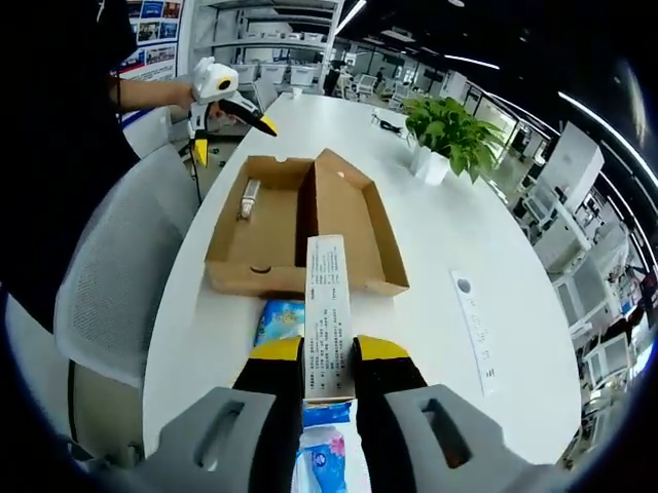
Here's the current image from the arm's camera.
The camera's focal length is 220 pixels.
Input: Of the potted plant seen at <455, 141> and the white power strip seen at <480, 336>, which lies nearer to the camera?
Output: white power strip
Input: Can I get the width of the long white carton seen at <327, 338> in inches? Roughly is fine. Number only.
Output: 1
